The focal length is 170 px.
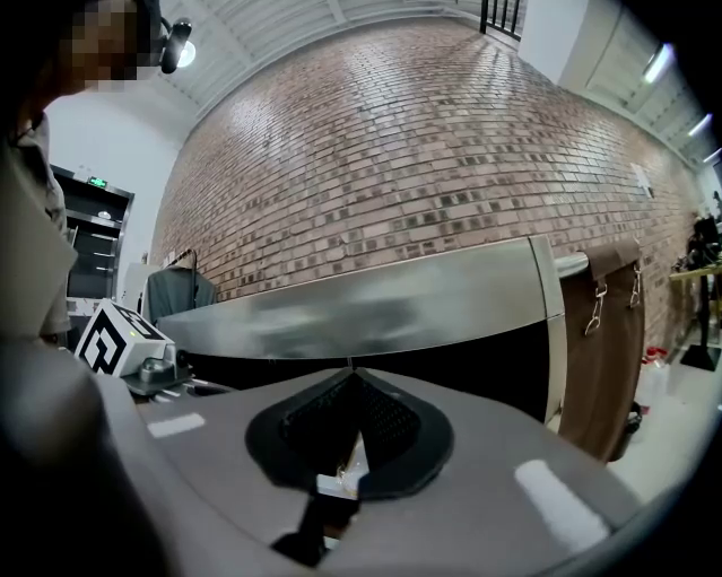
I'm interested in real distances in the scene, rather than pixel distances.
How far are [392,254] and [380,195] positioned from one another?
0.916 ft

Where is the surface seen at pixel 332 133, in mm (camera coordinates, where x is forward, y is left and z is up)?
(796, 164, 919)

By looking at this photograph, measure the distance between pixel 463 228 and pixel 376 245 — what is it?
0.361 meters

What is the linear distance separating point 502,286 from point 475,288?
28 millimetres

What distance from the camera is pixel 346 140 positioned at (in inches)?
30.23

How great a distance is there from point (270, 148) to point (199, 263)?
103.9 cm

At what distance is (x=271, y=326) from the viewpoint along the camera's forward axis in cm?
18.5

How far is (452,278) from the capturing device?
143 mm

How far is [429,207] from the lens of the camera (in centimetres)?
64.1

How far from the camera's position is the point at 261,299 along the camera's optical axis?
191mm

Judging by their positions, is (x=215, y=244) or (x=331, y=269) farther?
(x=215, y=244)

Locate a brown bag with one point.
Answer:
(606, 337)

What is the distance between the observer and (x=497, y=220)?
1.856 ft

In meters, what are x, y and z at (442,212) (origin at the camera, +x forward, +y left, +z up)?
(0.627, -0.333, 0.308)

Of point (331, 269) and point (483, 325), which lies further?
point (331, 269)

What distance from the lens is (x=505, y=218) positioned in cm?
55.6

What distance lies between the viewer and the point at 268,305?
7.39 inches
